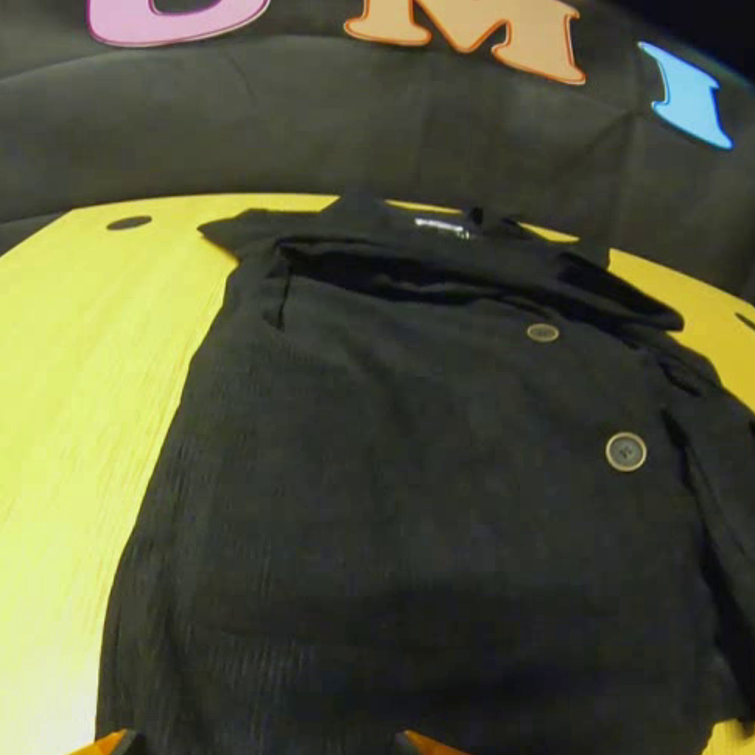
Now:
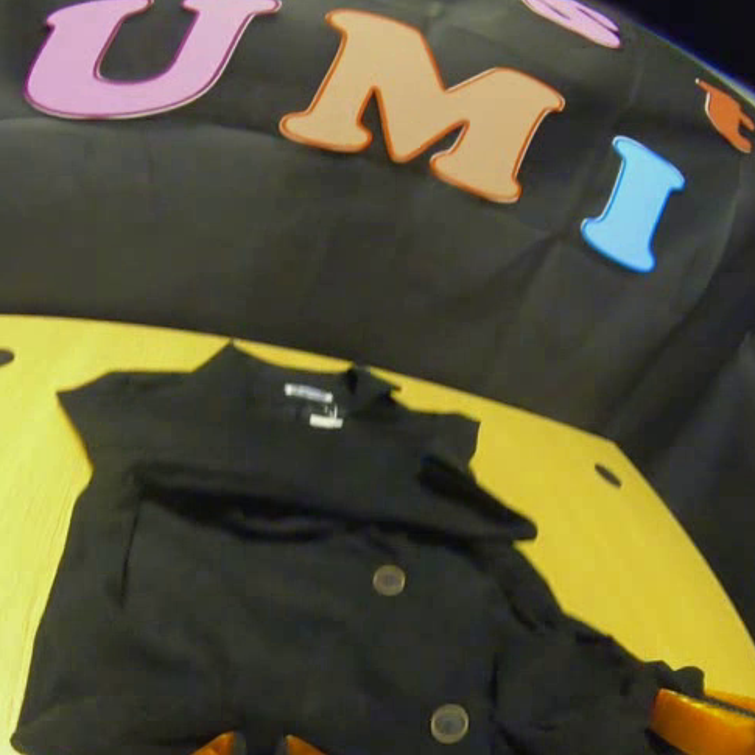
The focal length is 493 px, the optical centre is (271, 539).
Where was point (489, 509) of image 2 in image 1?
[633, 301]
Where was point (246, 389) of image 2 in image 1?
[379, 216]
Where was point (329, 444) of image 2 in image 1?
[466, 244]
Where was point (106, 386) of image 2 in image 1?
[245, 216]
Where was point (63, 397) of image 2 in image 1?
[203, 228]
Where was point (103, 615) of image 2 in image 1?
[262, 338]
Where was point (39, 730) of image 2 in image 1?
[191, 416]
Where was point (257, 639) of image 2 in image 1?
[418, 359]
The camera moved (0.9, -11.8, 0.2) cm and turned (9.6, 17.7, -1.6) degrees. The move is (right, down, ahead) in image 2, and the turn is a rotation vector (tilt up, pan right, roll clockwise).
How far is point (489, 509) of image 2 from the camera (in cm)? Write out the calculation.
Same point in image 1: (633, 301)
Lens distortion: too large to triangulate
Depth: about 33.9 cm
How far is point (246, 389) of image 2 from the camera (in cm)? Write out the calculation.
Same point in image 1: (379, 216)
Lens distortion: too large to triangulate
Depth: about 43.6 cm
